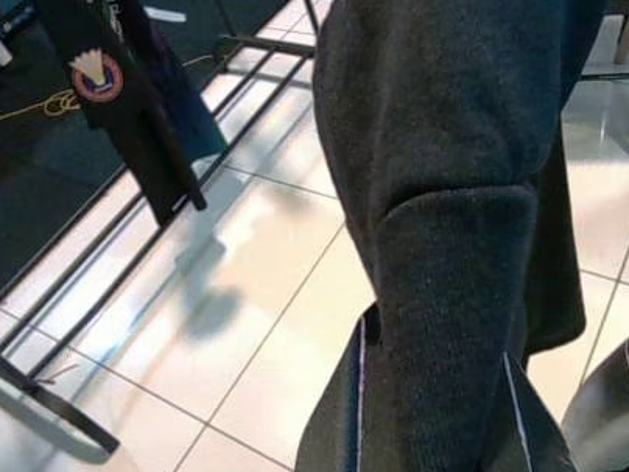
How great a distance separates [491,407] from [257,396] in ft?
3.271

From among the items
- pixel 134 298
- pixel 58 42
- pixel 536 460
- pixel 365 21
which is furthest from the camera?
pixel 134 298

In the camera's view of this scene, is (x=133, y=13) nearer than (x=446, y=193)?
No

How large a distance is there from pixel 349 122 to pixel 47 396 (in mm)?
1057

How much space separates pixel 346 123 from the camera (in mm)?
110

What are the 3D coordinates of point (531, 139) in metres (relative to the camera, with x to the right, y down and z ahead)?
(0.029, -0.013, 0.083)

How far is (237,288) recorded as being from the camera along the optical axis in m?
1.181

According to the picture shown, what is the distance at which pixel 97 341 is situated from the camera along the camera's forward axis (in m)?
1.192

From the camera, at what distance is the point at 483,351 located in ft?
0.228

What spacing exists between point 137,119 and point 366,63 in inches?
37.70

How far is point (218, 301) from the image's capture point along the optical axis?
3.851 ft

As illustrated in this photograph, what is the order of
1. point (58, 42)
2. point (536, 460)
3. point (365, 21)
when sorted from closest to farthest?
point (536, 460)
point (365, 21)
point (58, 42)

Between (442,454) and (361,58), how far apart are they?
0.068 metres

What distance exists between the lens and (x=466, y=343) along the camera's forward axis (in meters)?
0.069

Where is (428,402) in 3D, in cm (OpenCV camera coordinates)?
(1.3, 1.8, 6.9)

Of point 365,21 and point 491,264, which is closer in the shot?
point 491,264

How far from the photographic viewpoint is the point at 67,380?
115.2cm

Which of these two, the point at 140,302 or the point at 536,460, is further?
the point at 140,302

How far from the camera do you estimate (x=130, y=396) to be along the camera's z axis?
109.9cm

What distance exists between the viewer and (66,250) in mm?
1352

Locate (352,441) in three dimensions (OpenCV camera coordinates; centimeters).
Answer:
(0.4, 2.3, 7.1)

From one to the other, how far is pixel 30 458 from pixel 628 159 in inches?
49.14
